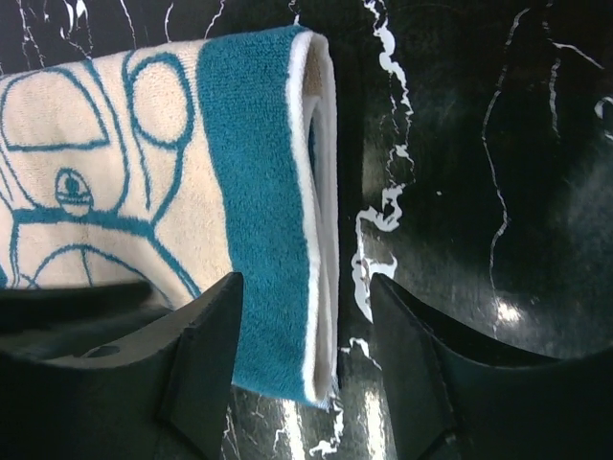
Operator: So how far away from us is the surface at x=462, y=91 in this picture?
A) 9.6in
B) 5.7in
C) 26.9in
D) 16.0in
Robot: B)
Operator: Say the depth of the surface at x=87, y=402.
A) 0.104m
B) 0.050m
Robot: B)
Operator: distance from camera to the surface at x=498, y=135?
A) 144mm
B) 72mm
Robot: A)
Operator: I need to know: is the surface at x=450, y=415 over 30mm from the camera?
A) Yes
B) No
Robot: A)
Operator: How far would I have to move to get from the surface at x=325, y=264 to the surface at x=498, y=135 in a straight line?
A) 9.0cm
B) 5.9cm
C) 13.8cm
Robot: A)
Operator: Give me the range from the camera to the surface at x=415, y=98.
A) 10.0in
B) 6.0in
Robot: B)
